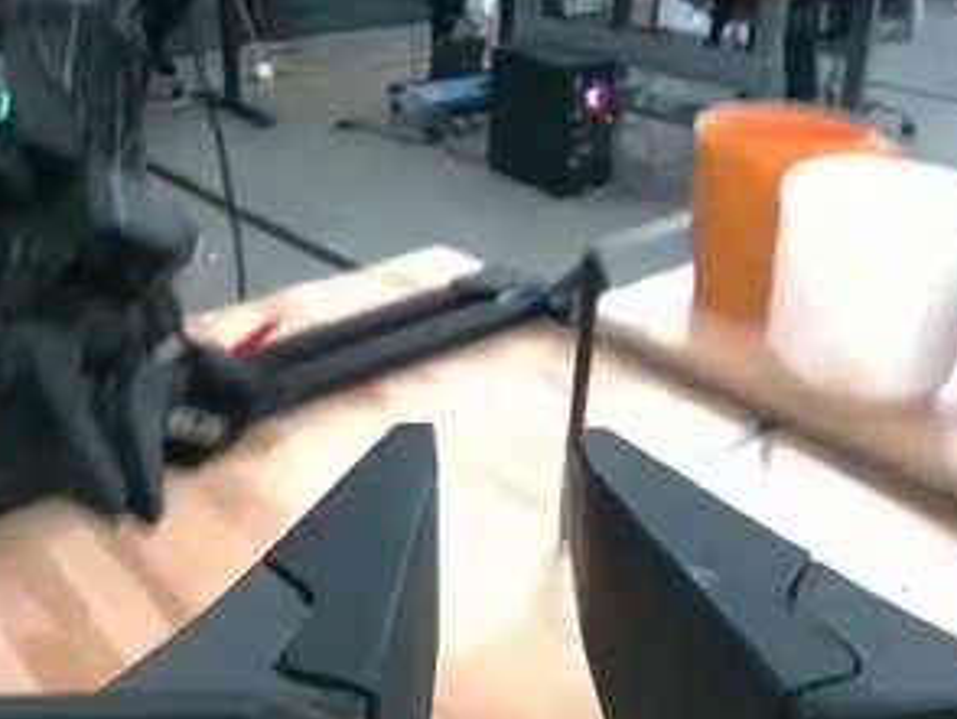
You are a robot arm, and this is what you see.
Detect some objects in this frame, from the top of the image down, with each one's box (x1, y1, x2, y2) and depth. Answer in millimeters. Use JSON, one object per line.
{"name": "black computer tower", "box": [488, 46, 622, 198], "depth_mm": 3708}
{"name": "orange cup", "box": [693, 101, 898, 325], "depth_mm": 506}

